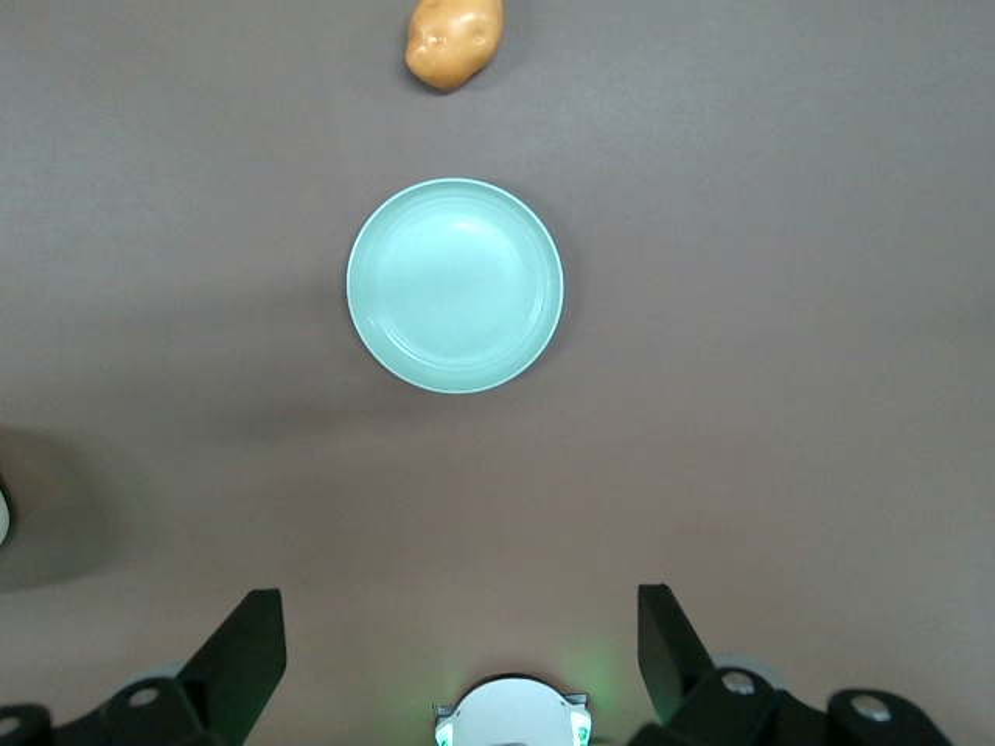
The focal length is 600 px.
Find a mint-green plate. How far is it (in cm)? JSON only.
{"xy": [454, 286], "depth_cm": 56.2}
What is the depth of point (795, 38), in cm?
51.2
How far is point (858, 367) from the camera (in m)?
0.604
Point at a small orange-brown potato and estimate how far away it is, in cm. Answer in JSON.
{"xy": [453, 42], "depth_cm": 46.3}
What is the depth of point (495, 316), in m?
0.571
